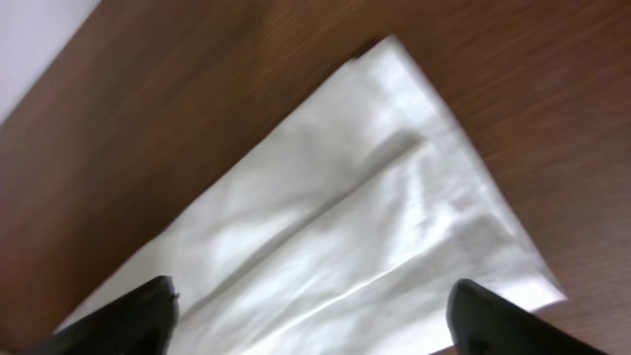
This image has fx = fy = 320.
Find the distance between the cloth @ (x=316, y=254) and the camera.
About 19.6 centimeters.
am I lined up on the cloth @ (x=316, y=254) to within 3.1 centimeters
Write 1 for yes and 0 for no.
0
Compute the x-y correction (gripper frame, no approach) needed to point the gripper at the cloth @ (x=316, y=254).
0.2 centimeters to the right, then 5.4 centimeters down.
